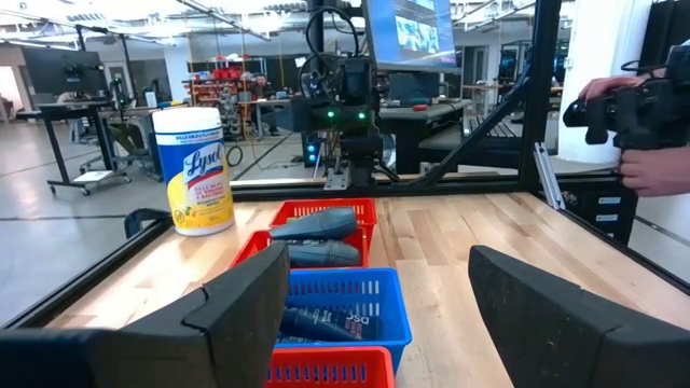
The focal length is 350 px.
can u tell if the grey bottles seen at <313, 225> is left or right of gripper Left.
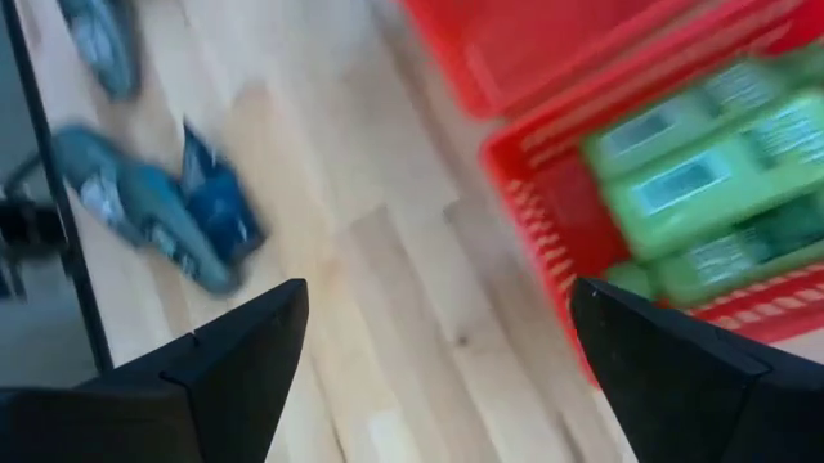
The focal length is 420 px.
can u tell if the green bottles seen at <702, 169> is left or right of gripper Right.
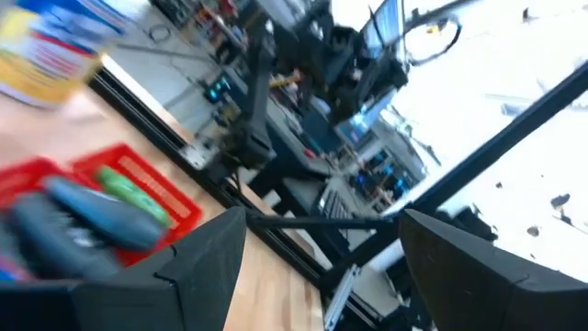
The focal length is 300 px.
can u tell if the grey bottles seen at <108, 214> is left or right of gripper Left.
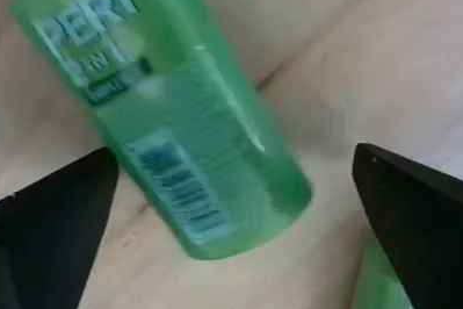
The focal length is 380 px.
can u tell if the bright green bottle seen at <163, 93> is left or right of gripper Left.
